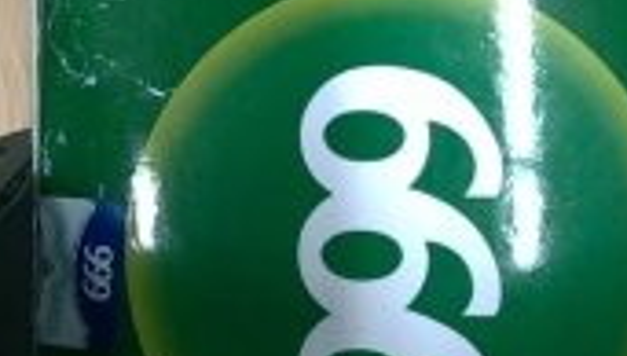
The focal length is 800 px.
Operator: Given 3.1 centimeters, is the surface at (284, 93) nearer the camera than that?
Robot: Nope
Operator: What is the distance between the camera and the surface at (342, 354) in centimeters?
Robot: Roughly 7.8 centimeters from the viewpoint.
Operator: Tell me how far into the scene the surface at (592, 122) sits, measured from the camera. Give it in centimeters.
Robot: Around 7.6 centimeters.
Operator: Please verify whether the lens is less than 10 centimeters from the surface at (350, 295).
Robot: Yep
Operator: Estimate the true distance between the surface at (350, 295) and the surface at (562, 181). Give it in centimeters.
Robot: I'd say 2.3 centimeters.
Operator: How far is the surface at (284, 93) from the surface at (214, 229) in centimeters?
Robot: 1.5 centimeters
